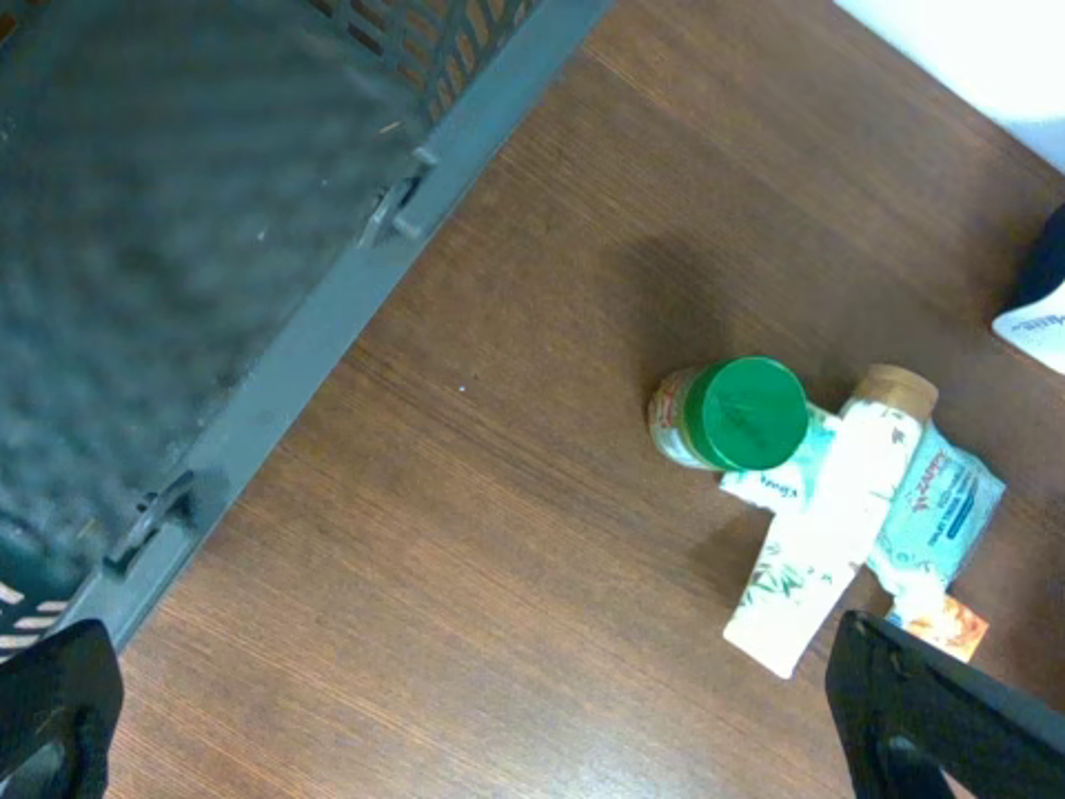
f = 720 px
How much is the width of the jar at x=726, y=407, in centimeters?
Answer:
6.0 cm
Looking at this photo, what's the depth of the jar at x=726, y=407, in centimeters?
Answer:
40.5 cm
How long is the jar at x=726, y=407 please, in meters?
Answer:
0.095 m
